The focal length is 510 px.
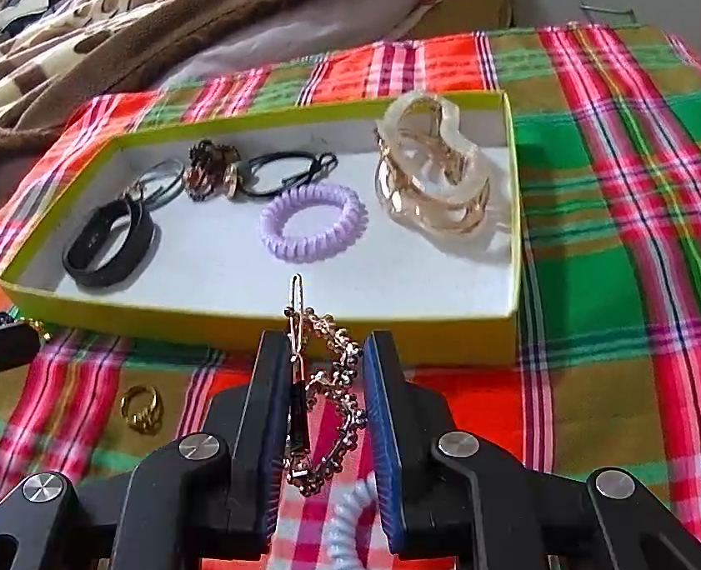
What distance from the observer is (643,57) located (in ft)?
0.990

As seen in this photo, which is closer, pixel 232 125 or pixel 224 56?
pixel 232 125

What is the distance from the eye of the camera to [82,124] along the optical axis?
0.441 meters

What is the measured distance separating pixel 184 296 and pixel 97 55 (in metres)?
0.476

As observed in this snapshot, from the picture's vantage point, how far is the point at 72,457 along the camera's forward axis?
201mm

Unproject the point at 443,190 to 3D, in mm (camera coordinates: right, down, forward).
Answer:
(40, -40, 213)

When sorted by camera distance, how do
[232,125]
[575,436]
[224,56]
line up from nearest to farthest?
[575,436]
[232,125]
[224,56]

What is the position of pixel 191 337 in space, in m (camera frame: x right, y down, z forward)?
(-0.070, 0.024, 0.219)

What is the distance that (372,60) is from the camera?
37.0 cm

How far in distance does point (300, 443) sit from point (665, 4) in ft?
2.824

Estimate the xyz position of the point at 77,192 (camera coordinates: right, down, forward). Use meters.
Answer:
(-0.185, -0.059, 0.310)

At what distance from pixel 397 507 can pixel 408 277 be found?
16.3 cm

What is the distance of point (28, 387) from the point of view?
23.2 centimetres

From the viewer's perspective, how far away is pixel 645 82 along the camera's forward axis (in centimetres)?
28.2

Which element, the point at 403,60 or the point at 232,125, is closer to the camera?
the point at 232,125

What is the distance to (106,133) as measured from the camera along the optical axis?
401 mm

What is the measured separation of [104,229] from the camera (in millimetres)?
298

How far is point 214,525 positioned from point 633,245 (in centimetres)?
20.8

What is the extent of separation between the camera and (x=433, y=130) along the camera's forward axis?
24.2 cm

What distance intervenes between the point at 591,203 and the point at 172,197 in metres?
0.248

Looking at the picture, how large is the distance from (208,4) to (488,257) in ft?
1.880

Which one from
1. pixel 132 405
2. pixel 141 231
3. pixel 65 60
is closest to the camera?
pixel 132 405

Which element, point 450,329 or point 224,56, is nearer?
point 450,329
